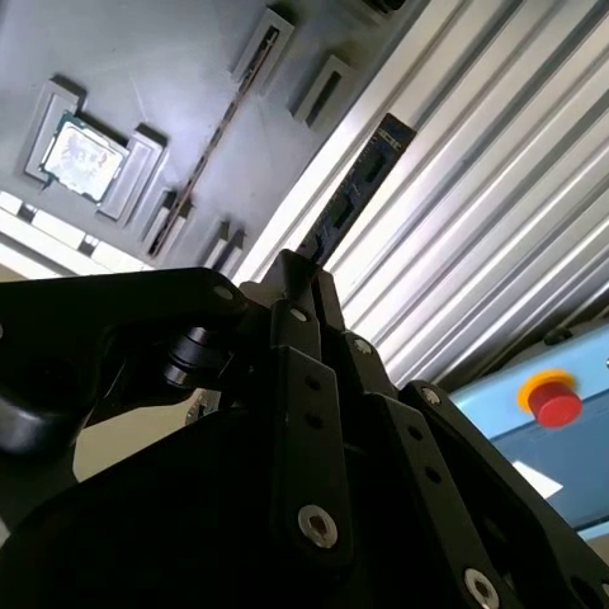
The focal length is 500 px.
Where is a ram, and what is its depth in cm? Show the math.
Location: (355, 190)
Edges: (308, 256), (402, 122)
Size in the image = sqrt((402 - 308)**2 + (256 - 122)**2) = 164 px
Real size ~ 4.6 cm
Distance = focal length * real size / size in the image = 500 * 4.6 / 164 = 14.0 cm
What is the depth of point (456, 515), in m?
0.072
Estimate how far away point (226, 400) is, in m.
0.108
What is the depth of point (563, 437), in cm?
35.8
